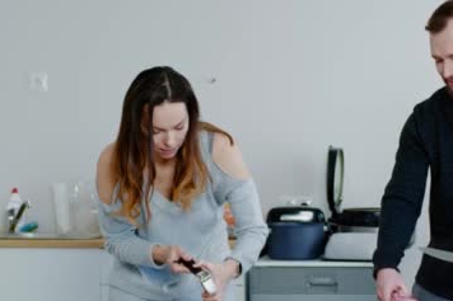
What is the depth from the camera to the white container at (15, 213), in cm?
428.9
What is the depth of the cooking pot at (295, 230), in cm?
385.2
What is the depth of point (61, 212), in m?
4.250
